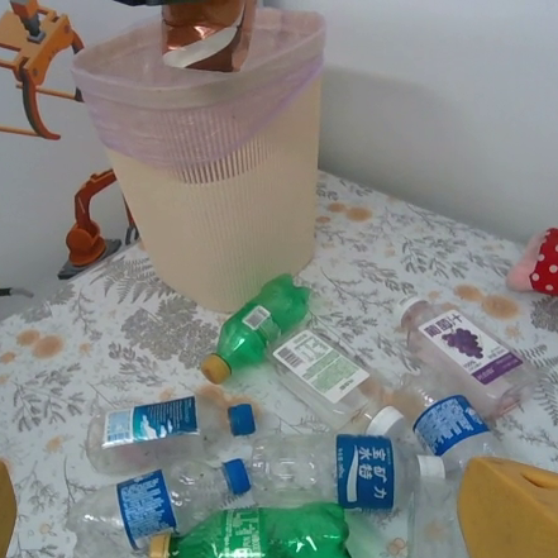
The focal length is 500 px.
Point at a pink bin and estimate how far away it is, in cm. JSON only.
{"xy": [208, 166], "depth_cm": 47.9}
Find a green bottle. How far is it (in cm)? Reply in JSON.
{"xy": [333, 551], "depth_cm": 37.7}
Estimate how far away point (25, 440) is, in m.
0.550
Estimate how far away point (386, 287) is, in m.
0.650
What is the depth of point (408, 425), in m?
0.466
